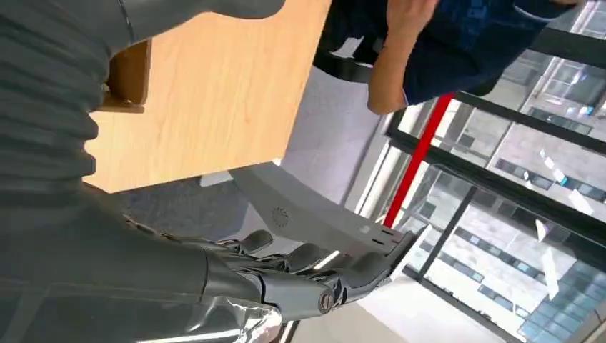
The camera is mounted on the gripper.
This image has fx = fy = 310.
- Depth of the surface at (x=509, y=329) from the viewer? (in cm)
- 334.1 cm.
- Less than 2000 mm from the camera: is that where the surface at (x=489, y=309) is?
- Nope.
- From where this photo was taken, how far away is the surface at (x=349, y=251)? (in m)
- 1.171 m.
